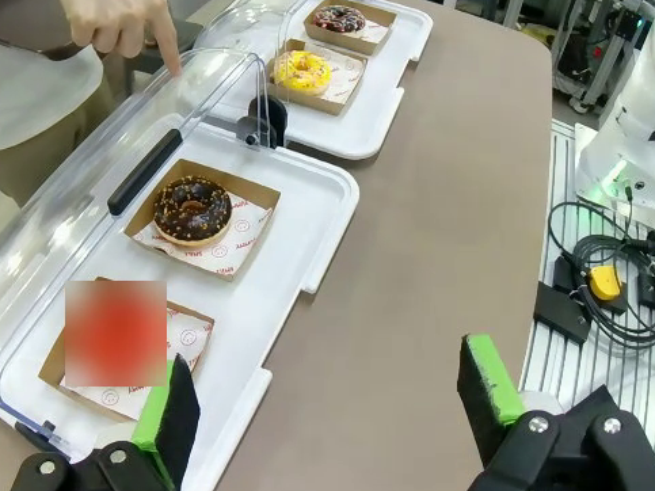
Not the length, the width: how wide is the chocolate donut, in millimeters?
About 93 millimeters

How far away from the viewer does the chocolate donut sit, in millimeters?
About 569 millimeters

